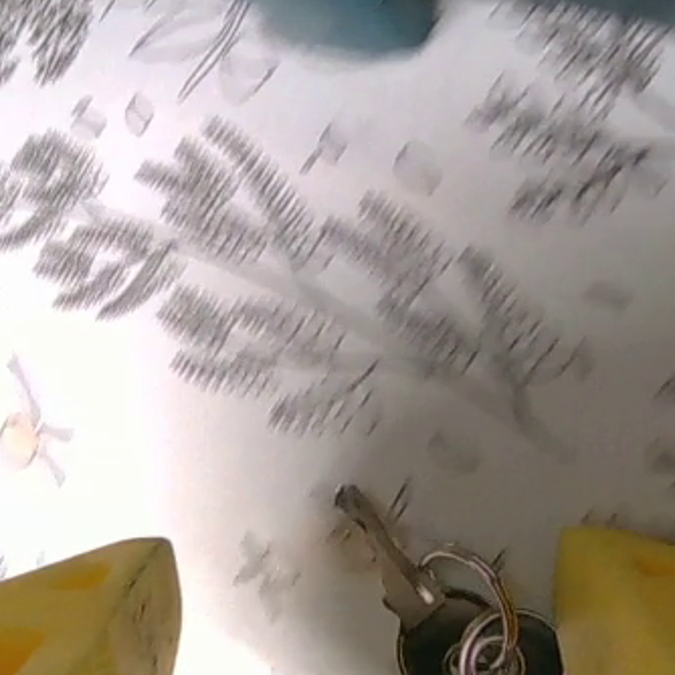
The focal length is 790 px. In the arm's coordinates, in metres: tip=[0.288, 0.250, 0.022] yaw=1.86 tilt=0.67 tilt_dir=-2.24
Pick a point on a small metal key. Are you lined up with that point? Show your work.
Small metal key: pixel (435, 613)
Going straight down, the gripper lands at: (400, 549)
Gap right in the picture ≈ 0.005 m
Gap up in the picture ≈ -0.008 m
Picture right, in the arm's axes = (cos(yaw), sin(yaw)) = (cos(1.86), sin(1.86)) = (-0.285, 0.958)
Picture up, in the arm's axes = (-sin(yaw), cos(yaw)) = (-0.958, -0.285)
Move = gap right · picture right + gap up · picture up = 0.005 · (-0.285, 0.958) + (-0.008) · (-0.958, -0.285) = (0.006, 0.007) m
New position = tip + move = (0.288, 0.250) + (0.006, 0.007) = (0.294, 0.257) m
Distance to move = √(0.006² + 0.007²) = 0.009 m
Lined up (within 0.02 m)? 0.009 < 0.02, so yes
